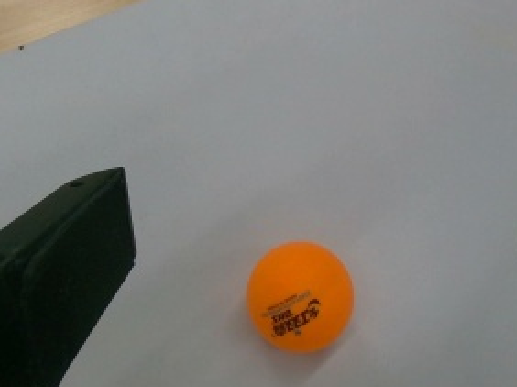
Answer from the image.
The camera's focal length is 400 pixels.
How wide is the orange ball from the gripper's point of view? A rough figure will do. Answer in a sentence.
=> Side to side, the width of the orange ball is about 37 mm.
